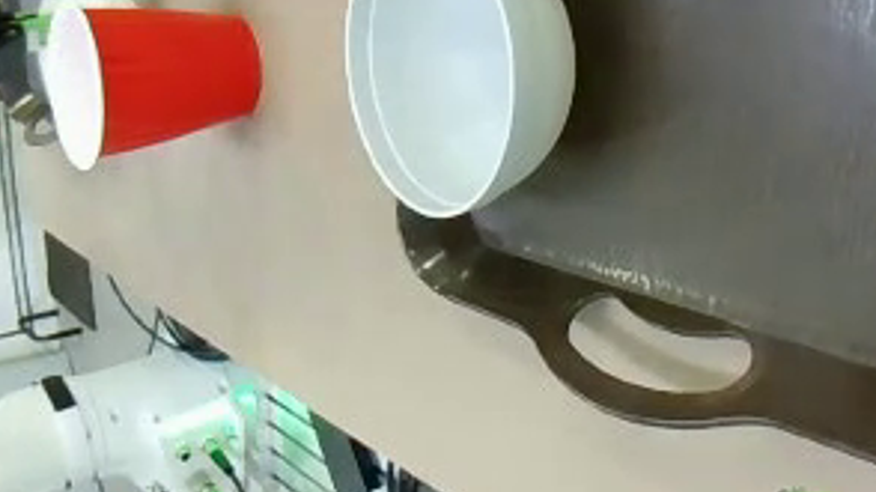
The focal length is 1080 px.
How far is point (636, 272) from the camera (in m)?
0.399
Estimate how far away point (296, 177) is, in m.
0.616
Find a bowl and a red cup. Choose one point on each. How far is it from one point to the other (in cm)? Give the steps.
Bowl: at (460, 52), depth ≈ 43.9 cm
Red cup: at (135, 79), depth ≈ 57.2 cm
Difference in the image plane ≈ 17.8 cm
Depth difference = 57.2 - 43.9 = 13.3 cm
Distance = √(difference in the image plane² + depth difference²) = √(17.8² + 13.3²) = 22.2 cm
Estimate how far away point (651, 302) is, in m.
0.395
